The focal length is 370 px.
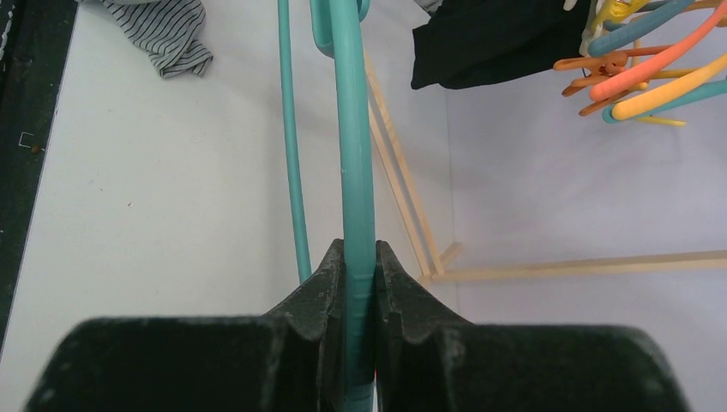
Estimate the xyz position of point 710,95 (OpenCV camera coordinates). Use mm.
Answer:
(265, -85, 282)

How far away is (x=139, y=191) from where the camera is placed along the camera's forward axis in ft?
1.218

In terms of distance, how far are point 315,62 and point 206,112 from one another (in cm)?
22.1

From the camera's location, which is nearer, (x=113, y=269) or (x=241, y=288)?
(x=113, y=269)

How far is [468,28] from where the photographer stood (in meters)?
0.402

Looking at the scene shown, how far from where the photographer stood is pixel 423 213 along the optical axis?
69.8 centimetres

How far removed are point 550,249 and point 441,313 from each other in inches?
27.13

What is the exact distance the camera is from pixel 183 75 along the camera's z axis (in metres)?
0.425

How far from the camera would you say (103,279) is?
13.28 inches

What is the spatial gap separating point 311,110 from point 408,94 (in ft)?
0.942

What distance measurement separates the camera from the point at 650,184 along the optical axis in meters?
0.596

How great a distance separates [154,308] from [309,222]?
22.1 cm

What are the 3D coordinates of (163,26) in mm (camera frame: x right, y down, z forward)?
(-217, -192, 391)

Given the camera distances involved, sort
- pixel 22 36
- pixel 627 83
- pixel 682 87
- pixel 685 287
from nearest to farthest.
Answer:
1. pixel 682 87
2. pixel 627 83
3. pixel 22 36
4. pixel 685 287

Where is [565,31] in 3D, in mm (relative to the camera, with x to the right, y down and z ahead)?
(194, -171, 358)

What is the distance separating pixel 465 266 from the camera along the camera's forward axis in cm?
79.9

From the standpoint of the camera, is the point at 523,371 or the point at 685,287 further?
the point at 685,287

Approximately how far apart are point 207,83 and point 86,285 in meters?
0.256

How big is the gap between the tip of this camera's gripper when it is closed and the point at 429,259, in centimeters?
58.7

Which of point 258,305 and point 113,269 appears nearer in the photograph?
point 113,269

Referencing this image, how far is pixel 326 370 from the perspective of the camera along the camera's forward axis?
0.061 m

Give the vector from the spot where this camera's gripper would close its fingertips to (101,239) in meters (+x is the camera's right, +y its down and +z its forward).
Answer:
(-0.245, 0.014, 0.192)

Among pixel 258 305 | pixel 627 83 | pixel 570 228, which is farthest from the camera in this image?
pixel 570 228

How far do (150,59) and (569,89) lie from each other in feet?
1.458

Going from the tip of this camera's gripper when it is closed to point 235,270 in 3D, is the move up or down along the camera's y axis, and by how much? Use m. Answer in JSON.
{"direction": "down", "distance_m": 0.059}

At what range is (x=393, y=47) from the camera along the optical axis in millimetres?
767

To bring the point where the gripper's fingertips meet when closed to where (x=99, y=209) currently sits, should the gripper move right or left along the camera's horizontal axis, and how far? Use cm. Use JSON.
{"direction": "left", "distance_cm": 25.0}
